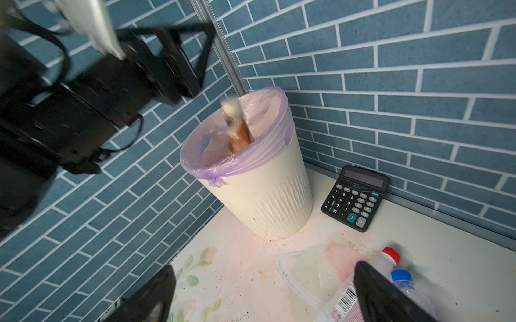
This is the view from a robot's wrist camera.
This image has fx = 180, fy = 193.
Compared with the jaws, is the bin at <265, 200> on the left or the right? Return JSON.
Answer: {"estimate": "right"}
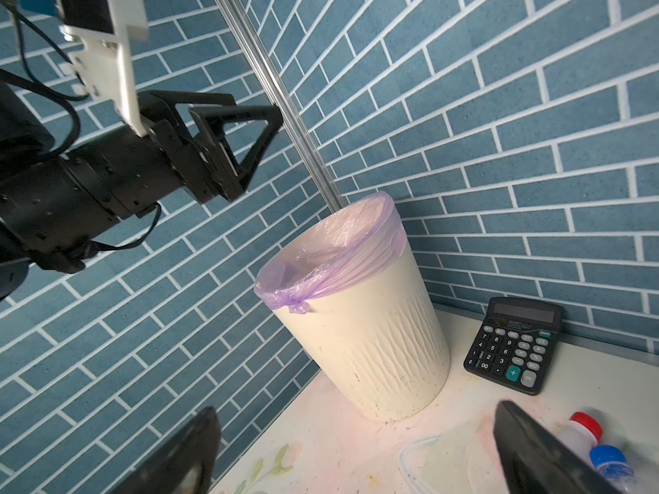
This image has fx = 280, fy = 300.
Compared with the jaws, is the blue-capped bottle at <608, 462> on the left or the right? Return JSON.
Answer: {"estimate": "right"}
